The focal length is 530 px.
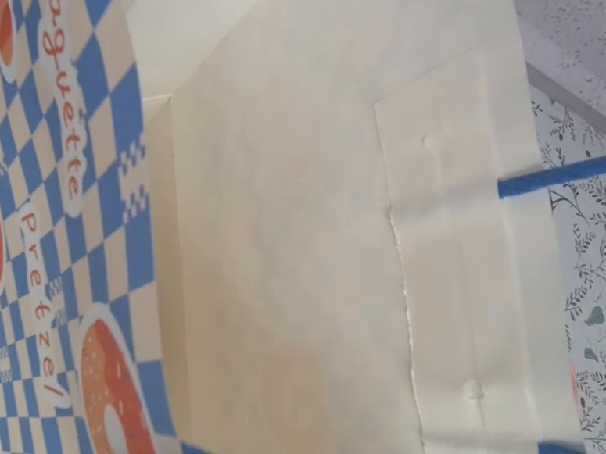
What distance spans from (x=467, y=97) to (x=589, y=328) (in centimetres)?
53.2

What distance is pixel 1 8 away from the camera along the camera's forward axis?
131 millimetres

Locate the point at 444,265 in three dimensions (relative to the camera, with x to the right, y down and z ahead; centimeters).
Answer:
(4.4, 1.3, 18.4)

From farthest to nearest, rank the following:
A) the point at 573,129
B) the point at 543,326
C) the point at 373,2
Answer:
the point at 573,129
the point at 373,2
the point at 543,326

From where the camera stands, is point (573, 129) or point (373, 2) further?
point (573, 129)

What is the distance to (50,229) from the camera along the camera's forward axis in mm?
118

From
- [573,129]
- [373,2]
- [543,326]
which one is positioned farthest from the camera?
[573,129]

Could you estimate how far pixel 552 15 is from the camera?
634 millimetres

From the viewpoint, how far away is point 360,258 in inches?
8.10

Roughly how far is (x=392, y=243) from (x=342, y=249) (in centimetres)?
2.3

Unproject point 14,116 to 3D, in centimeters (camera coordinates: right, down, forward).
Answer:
(-7.7, -2.8, 13.1)

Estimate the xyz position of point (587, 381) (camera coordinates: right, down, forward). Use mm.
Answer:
(290, 157, 609)

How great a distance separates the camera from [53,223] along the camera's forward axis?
4.53 inches

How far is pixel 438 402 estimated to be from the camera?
185mm

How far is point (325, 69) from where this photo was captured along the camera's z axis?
20.9 centimetres

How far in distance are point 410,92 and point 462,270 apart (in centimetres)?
5.7

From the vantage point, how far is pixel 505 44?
173mm

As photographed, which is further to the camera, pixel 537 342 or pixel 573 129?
pixel 573 129

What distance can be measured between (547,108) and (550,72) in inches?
2.10

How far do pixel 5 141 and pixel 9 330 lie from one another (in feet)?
0.178

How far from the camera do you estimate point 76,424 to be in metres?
0.114

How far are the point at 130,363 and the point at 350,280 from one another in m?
0.126
